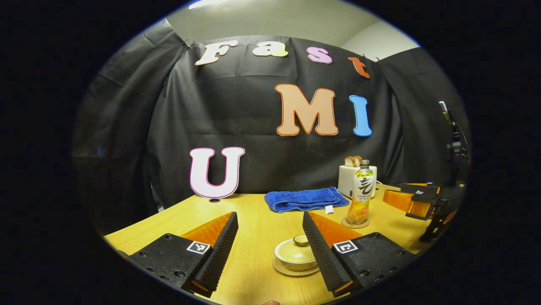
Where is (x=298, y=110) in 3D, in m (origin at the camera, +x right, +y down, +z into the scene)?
(0.147, -0.253, 0.635)

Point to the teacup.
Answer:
[296, 256]

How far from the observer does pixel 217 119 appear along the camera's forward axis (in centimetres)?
63.4

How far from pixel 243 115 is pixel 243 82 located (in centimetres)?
21.9

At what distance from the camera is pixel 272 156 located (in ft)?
2.141

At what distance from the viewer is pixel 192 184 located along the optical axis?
1.854 ft

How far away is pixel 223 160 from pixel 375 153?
0.903 m

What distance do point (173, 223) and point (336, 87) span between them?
3.412 feet

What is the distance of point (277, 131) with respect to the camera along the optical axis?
0.642 m

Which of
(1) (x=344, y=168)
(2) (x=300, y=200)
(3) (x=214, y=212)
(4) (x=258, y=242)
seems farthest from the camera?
(1) (x=344, y=168)

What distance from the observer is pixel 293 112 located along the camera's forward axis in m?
0.634

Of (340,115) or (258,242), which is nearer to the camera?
(258,242)

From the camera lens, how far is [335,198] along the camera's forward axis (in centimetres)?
47.7

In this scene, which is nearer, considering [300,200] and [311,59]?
[300,200]

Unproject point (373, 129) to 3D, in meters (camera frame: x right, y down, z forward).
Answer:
(0.682, -0.191, 0.672)

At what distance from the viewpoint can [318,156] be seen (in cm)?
66.4

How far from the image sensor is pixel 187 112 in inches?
23.74

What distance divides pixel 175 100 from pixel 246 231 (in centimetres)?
76.4
